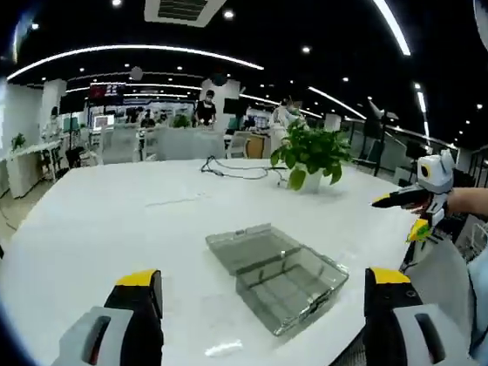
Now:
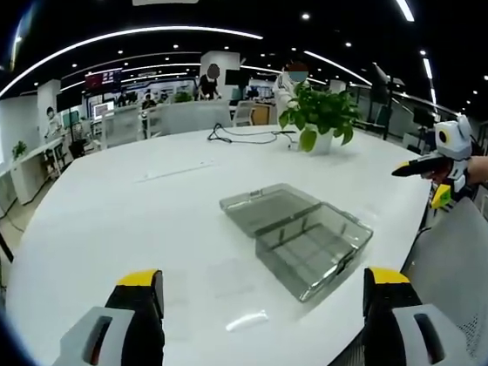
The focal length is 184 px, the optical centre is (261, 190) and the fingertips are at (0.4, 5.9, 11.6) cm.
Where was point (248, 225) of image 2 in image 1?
[231, 263]
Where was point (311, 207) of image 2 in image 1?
[291, 250]
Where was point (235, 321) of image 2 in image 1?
[214, 348]
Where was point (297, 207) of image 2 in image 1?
[278, 249]
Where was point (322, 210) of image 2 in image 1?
[302, 253]
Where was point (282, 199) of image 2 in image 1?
[265, 240]
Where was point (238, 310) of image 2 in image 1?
[217, 339]
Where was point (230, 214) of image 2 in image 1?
[215, 251]
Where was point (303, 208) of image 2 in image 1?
[284, 250]
